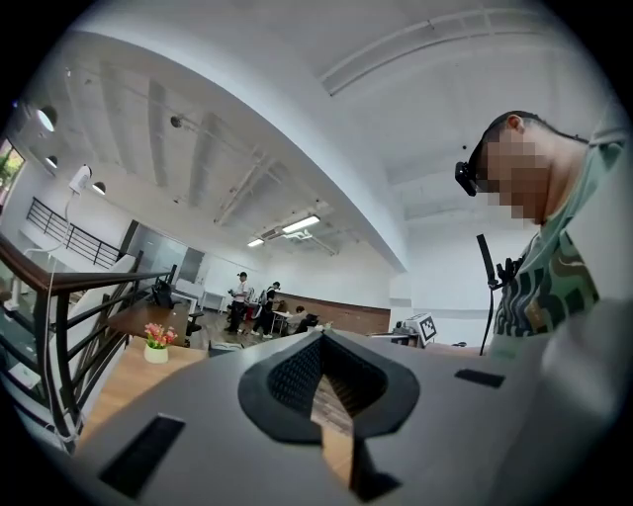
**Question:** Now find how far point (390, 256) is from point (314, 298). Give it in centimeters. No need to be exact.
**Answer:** Approx. 277 cm

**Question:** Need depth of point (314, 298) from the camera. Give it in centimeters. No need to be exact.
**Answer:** Approx. 426 cm

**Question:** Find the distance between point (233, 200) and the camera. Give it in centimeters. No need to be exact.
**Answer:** Approx. 358 cm

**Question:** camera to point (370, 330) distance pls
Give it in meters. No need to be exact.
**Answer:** Approx. 2.90 m

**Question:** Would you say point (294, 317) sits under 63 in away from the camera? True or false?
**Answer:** False

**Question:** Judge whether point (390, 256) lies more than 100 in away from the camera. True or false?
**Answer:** False

